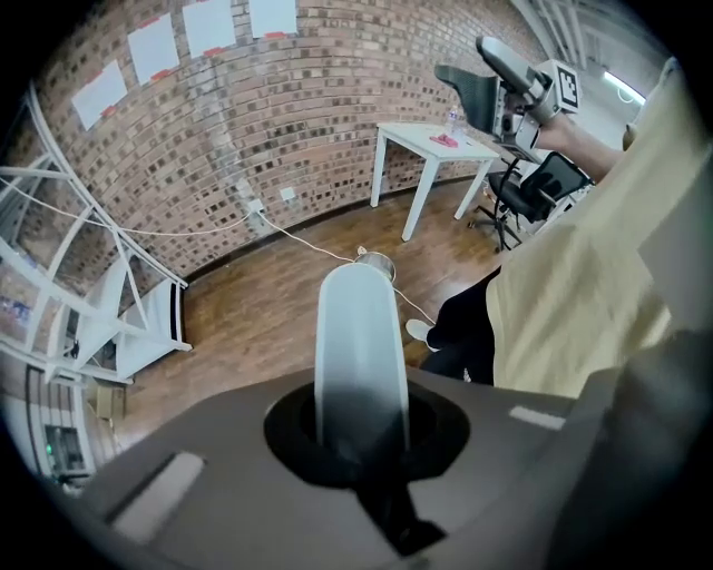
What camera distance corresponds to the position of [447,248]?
1.378 meters

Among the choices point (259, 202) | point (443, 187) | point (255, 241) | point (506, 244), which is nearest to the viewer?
point (259, 202)

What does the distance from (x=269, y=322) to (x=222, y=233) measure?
2.436 ft

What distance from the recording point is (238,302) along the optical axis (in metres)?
1.055

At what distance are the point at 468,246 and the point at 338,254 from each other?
119.1 cm

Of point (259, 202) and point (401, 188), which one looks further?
point (401, 188)

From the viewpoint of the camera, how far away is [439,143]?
0.804 meters

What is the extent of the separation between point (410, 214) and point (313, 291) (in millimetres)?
888

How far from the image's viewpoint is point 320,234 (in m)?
1.382

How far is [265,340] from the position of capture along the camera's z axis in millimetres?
950

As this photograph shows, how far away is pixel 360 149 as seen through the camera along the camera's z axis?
107.6 centimetres

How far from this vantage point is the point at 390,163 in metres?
1.297

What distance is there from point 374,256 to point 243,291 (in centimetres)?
98.4

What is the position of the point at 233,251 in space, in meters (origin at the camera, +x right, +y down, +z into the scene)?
(-1.030, -0.228, 1.162)

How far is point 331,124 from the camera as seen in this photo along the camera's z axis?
2.718 feet

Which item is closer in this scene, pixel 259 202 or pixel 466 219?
pixel 259 202

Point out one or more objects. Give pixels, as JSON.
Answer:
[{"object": "trash can", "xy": [377, 264]}]

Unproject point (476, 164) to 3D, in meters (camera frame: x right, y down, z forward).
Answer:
(1.631, -1.640, 1.848)
